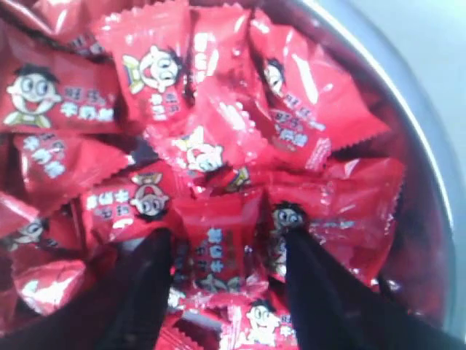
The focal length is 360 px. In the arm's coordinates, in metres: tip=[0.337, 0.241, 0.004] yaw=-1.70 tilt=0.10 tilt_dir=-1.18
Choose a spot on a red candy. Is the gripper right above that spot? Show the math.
Red candy: pixel (47, 98)
Going straight down, the gripper lands at: (230, 255)
Gap right in the image ≈ -0.051 m
Gap up in the image ≈ 0.052 m
Image right, in the arm's axes = (cos(yaw), sin(yaw)) = (cos(-1.70), sin(-1.70)) = (-0.129, -0.992)
Image up, in the arm's axes = (-sin(yaw), cos(yaw)) = (0.992, -0.129)
Move = gap right * image right + gap up * image up = -0.051 * (-0.129, -0.992) + 0.052 * (0.992, -0.129) = (0.058, 0.044) m
Goal = tip + move = (0.337, 0.241) + (0.058, 0.044) = (0.395, 0.285) m
Length of the move = sqrt(0.058^2 + 0.044^2) = 0.073 m
Lined up (within 0.02 m)? 0.073 >= 0.02, so no
